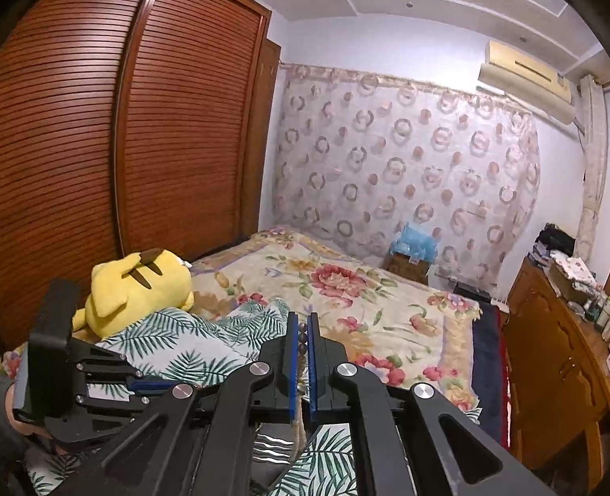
For the wooden wardrobe located at [103, 149] versus the spot at pixel [470, 160], the deeper object is the spot at pixel [470, 160].
The spot at pixel [319, 351] has a depth from the camera of 0.3 ft.
From the lens, the spot at pixel [393, 308] is about 3.5 ft away.
As the crow flies, the spot at pixel [370, 151] to the wooden wardrobe located at [103, 149] is 5.9 ft.
